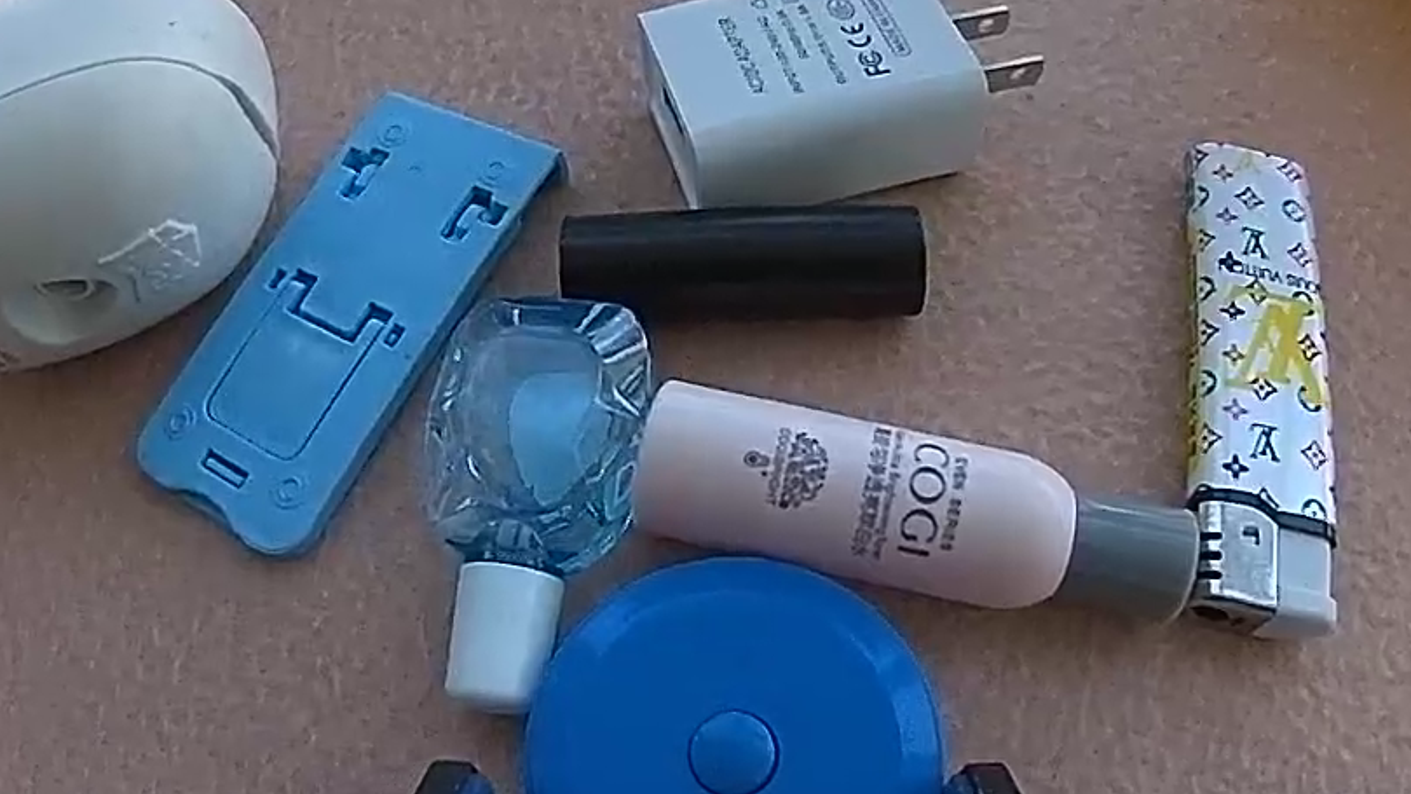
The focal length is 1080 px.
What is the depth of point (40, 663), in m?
0.141
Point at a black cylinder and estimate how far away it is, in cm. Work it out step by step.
Position in the image: (745, 267)
Endpoints: (559, 272), (927, 258)
Apparent span = sqrt((927 - 559)^2 + (272 - 258)^2) = 368 px
Physical span ≈ 5.1 cm
Distance = focal length * physical span / apparent span = 1080 * 5.1 / 368 = 15.0 cm
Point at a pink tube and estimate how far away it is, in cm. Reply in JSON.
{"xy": [864, 494], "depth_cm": 12.7}
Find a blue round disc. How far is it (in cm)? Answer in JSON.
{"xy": [736, 759], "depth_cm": 12.1}
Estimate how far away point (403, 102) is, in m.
0.167
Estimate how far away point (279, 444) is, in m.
0.148
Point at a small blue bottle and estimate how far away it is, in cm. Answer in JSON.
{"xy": [532, 456], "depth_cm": 13.6}
